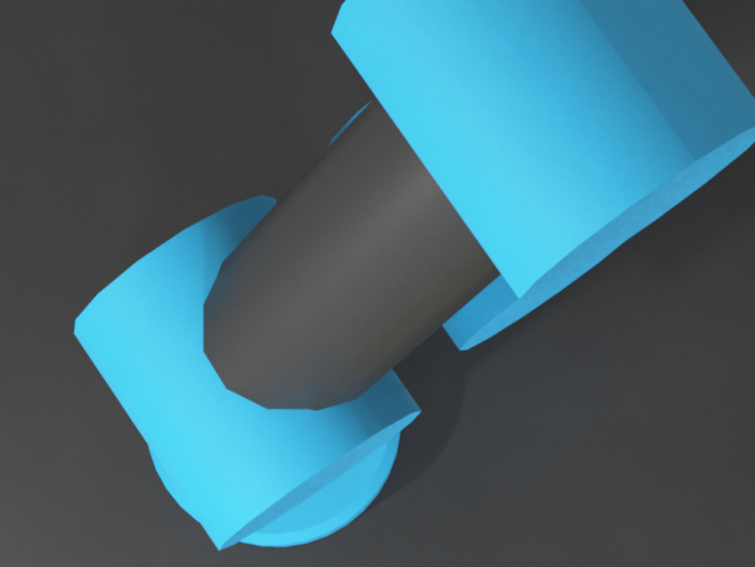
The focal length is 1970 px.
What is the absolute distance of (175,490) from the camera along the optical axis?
747 millimetres

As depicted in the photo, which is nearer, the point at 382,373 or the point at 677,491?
the point at 382,373

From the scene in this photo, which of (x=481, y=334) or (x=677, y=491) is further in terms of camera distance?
(x=677, y=491)

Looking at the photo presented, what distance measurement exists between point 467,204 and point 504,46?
42 millimetres

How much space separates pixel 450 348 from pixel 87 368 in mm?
145

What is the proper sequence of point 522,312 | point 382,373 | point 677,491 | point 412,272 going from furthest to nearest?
point 677,491 → point 522,312 → point 382,373 → point 412,272

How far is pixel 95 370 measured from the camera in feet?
2.585

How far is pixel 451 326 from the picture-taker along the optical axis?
2.150 ft

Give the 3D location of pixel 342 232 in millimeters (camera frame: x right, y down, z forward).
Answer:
(-9, -13, 513)

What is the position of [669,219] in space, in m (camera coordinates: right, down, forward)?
(0.118, -0.026, 0.797)

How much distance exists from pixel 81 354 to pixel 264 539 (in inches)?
4.38

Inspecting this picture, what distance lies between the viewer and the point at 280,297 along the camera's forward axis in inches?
21.23

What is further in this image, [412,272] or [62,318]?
[62,318]

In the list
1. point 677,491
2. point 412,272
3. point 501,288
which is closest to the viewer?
point 412,272

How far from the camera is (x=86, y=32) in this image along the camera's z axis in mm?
810

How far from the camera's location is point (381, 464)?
2.452 feet

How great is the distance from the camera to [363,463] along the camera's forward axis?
74.7 centimetres

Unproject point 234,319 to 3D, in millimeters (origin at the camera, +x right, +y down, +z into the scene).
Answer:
(-41, 10, 557)

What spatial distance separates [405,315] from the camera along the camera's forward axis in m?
0.525

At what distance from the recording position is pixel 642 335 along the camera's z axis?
790mm

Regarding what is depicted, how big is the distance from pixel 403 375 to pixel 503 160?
0.340m

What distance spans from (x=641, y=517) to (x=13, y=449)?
0.251 m
